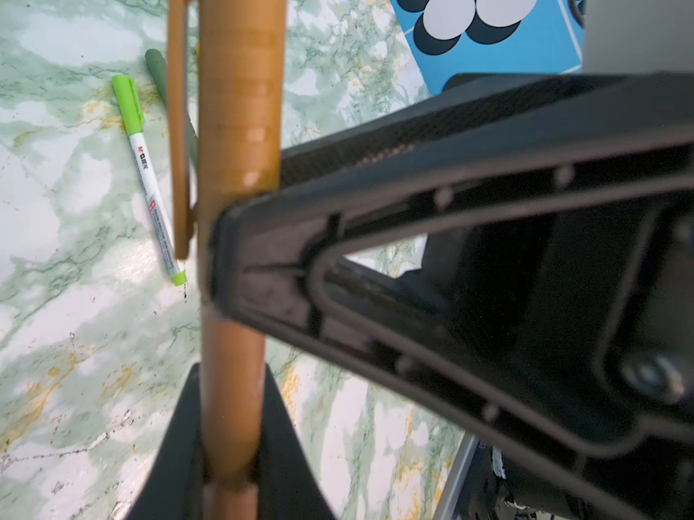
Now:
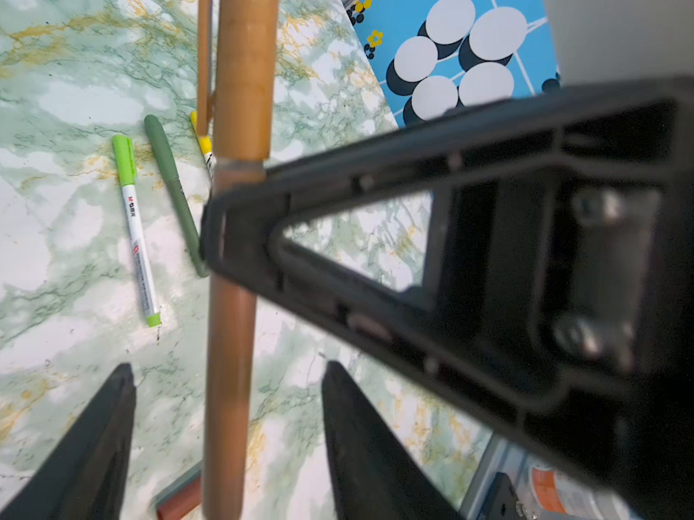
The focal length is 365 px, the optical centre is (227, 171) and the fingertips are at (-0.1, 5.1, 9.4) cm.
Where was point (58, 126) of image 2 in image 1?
[46, 69]
